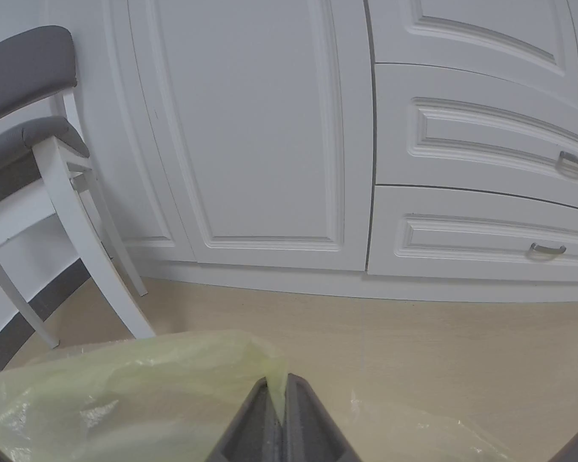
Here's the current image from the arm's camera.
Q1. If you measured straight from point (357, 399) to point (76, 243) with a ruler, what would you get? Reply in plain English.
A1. A string stretched from point (357, 399) to point (76, 243) would measure 432 mm.

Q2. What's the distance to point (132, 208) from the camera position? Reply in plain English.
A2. The z-distance from the camera to point (132, 208) is 494 mm.

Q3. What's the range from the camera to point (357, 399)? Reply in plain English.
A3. From the viewpoint of this photo, point (357, 399) is 277 mm away.

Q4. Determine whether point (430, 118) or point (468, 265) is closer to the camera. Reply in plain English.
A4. Between point (430, 118) and point (468, 265), the lens is nearest to point (430, 118).

